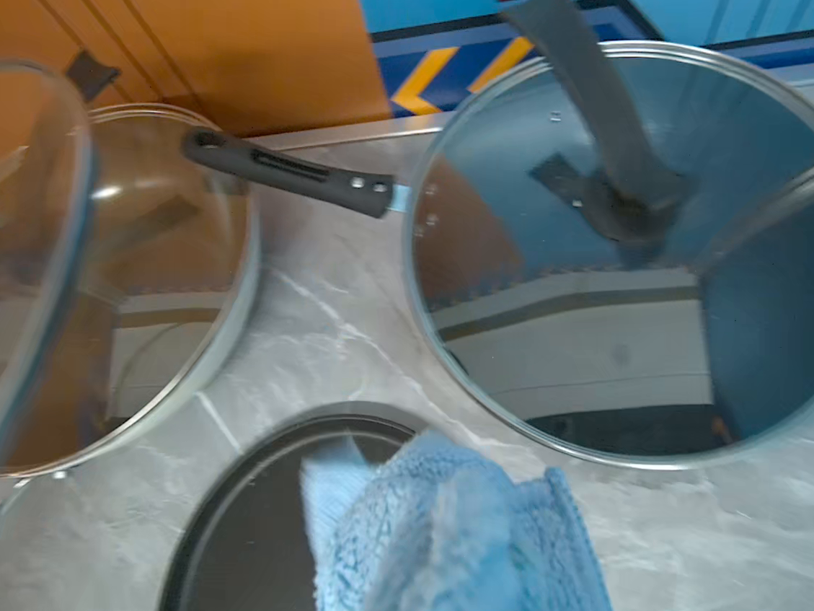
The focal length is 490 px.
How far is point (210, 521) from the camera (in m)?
0.376
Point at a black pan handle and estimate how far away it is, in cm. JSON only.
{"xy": [289, 175], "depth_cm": 37.8}
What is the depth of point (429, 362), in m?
0.408
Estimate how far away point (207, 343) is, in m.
0.342
